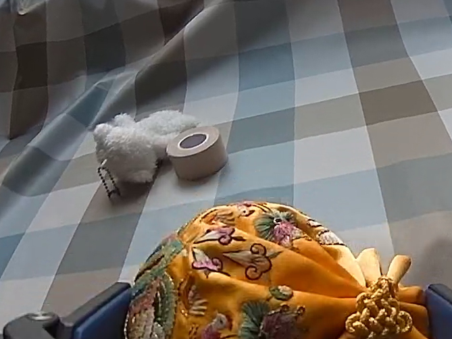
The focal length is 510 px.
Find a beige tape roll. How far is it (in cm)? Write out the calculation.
Pixel: (195, 152)
Edge pixels: (172, 164), (223, 141)
Span in pixels = √((223 - 172)² + (164 - 141)²) = 56 px
Physical span ≈ 4.6 cm
Distance = focal length × physical span / span in pixels = 510 × 4.6 / 56 = 41.9 cm
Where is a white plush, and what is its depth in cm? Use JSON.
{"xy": [132, 146], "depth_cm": 41.1}
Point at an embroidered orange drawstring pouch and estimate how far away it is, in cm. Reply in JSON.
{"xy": [255, 320], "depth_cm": 11.7}
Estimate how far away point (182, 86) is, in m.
0.567
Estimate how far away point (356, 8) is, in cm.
56.8
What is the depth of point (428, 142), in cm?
37.6
